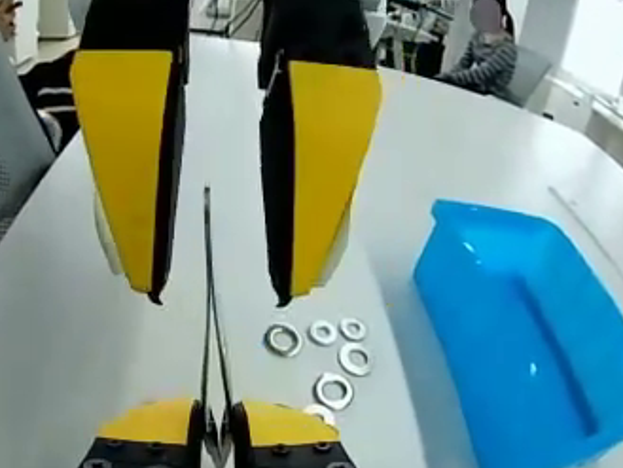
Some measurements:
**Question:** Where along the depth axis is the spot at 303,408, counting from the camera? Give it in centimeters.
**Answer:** Around 16.3 cm.

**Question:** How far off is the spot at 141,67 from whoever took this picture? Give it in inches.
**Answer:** Its depth is about 2.5 in.

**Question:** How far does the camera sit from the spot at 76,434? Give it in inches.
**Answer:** That's 4.8 in.

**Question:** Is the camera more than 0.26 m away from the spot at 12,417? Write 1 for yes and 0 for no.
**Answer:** 0

